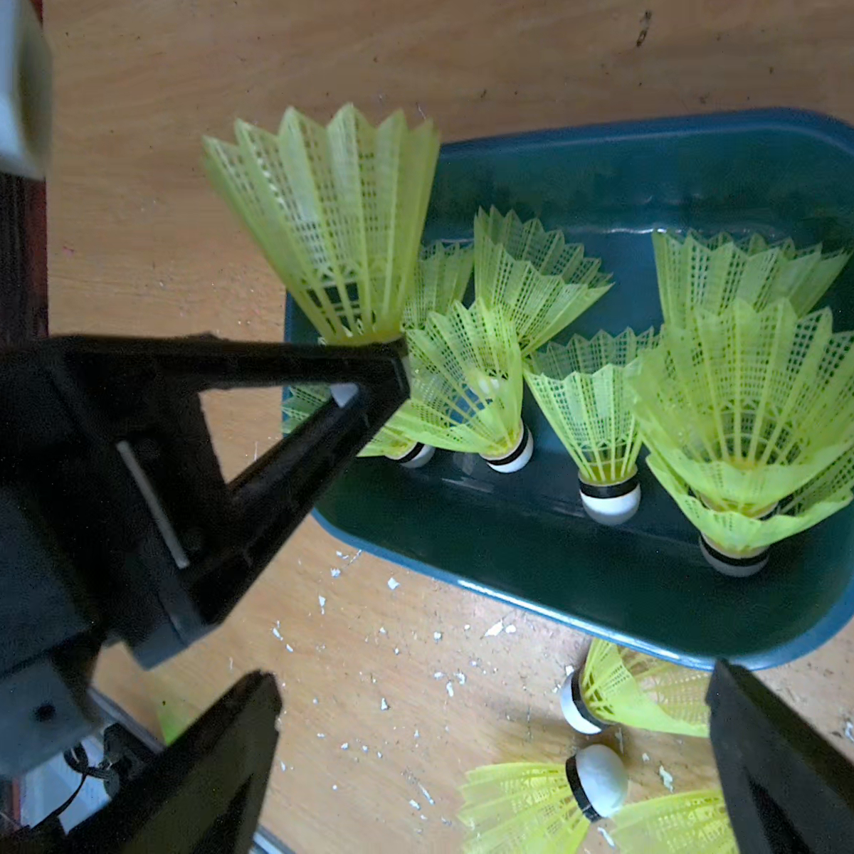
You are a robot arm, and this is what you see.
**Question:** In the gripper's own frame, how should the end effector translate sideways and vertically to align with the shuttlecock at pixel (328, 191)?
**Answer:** Move the gripper 4.8 cm left and 8.2 cm up.

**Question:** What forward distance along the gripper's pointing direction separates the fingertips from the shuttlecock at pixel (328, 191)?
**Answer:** 10.0 cm from the fingertips.

